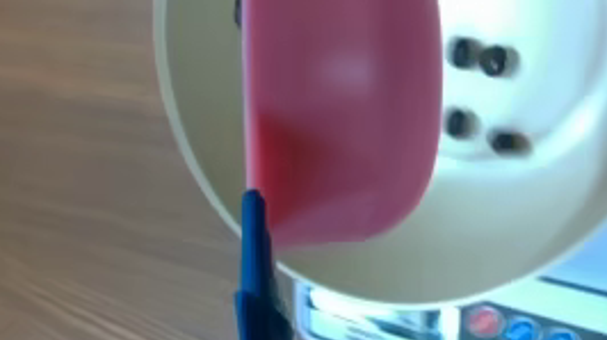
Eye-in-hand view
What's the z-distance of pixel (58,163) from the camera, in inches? 18.6 in
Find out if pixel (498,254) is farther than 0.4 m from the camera No
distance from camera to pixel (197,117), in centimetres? 25.7 cm
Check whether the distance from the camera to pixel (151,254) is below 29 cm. No
